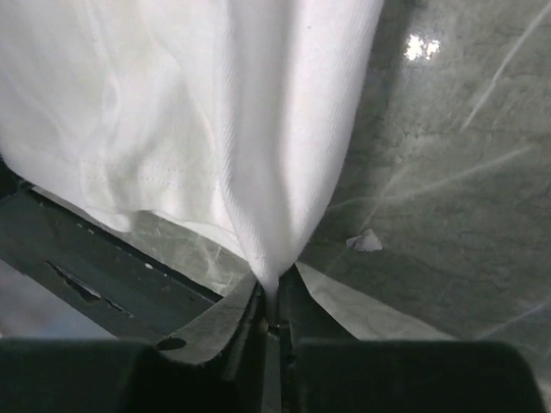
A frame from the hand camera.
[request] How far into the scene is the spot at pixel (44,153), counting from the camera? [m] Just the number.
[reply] 0.200
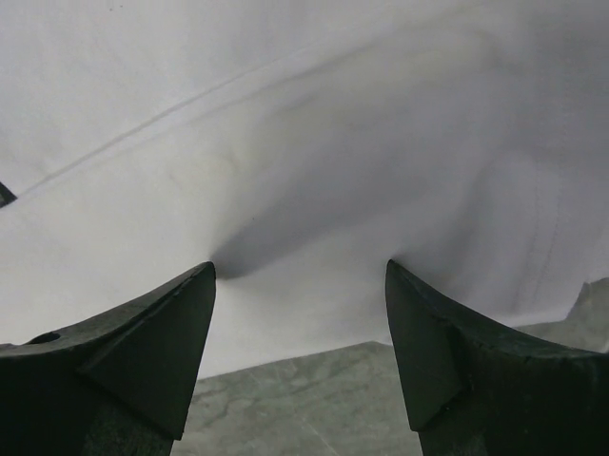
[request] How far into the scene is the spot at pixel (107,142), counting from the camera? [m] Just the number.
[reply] 0.139
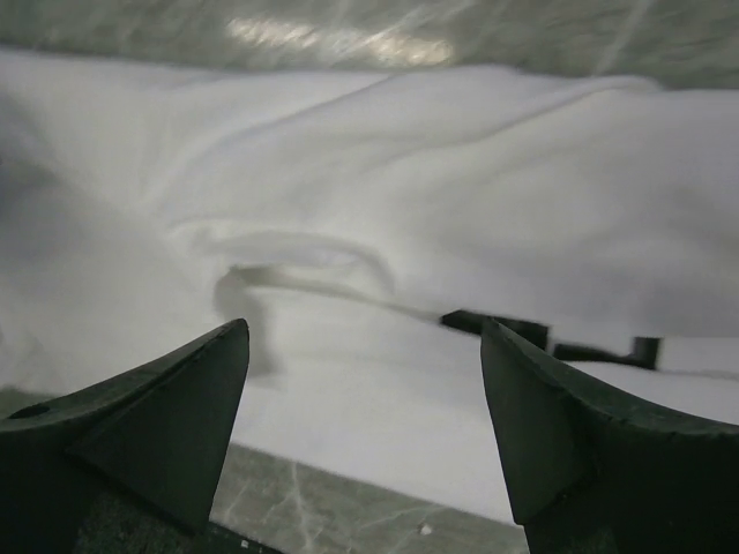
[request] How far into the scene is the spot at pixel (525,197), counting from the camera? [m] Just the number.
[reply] 0.198
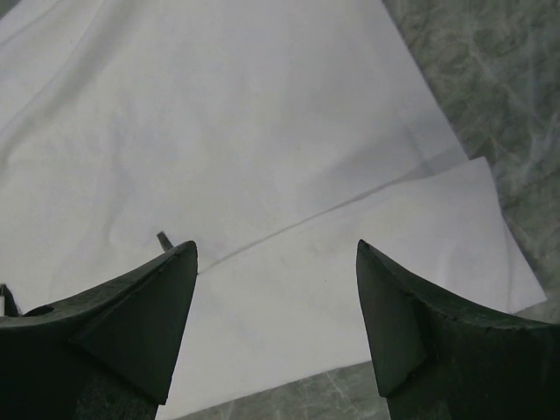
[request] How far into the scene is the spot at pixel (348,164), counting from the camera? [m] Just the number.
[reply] 0.223
